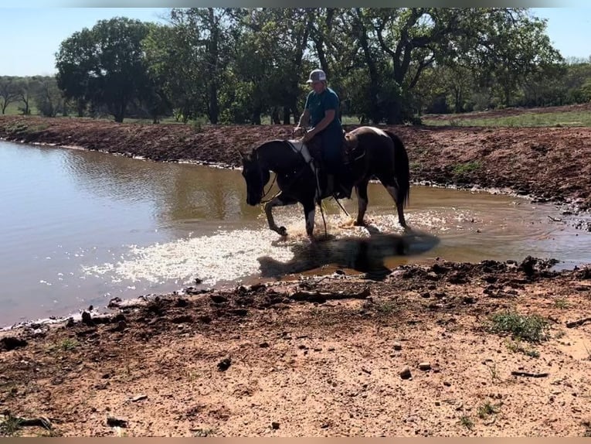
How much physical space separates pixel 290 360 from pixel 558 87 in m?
52.0

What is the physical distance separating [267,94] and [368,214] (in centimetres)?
2008

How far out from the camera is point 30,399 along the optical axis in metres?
3.83

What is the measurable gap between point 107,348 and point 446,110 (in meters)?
63.4

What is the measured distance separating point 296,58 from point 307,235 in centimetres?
2198

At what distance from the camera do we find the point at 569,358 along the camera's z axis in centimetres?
422

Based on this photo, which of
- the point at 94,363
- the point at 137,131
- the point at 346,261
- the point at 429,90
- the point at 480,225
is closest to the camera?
the point at 94,363

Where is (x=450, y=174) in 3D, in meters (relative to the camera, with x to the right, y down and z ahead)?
(4.44, -1.36, 15.15)

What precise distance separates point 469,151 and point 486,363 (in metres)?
13.1

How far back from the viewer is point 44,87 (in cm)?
7534

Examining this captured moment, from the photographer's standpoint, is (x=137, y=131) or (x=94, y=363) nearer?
(x=94, y=363)

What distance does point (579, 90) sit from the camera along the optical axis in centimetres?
4704

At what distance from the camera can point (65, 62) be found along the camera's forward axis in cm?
5061

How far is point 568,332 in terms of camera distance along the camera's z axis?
4.77 m

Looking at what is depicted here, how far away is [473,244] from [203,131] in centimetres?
1840

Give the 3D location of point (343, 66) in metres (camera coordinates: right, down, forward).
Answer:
(2.56, -8.33, 28.25)

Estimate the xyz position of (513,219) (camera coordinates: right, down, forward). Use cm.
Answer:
(419, -5, 1015)

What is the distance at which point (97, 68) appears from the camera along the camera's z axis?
50.9 meters

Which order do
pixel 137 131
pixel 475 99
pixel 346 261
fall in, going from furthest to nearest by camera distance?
1. pixel 475 99
2. pixel 137 131
3. pixel 346 261

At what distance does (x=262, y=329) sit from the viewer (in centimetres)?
511

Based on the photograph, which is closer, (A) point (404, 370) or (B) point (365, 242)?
(A) point (404, 370)

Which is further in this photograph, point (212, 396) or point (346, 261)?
point (346, 261)

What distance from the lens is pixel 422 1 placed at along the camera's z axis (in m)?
1.69
